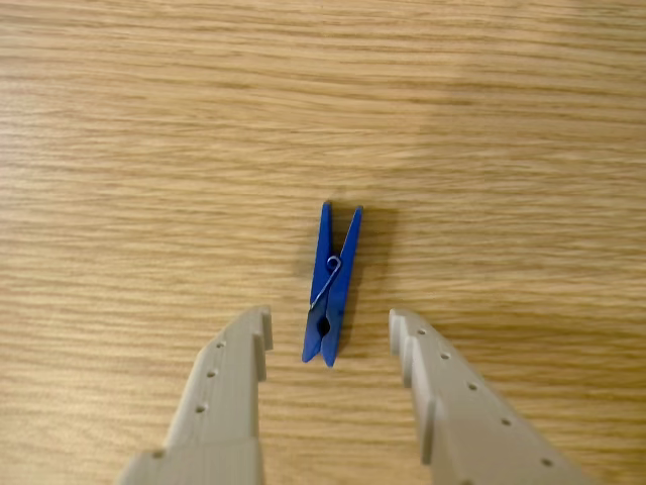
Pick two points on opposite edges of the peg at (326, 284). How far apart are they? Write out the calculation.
Physical size ≈ 1.0 cm
Edge pixels: (311, 282), (348, 287)
Size in the image = sqrt((348 - 311)^2 + (287 - 282)^2) = 37 px
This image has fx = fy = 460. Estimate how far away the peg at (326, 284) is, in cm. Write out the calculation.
Distance from the camera = focal length * physical size / size in the image = 460 * 1.0 / 37 = 12.4 cm
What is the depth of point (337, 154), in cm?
12.4
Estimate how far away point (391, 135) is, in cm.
12.2
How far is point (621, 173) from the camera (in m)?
0.114
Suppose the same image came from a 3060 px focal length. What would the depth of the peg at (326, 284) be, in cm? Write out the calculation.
Distance from the camera = focal length * physical size / size in the image = 3060 * 1.0 / 37 = 82.7 cm
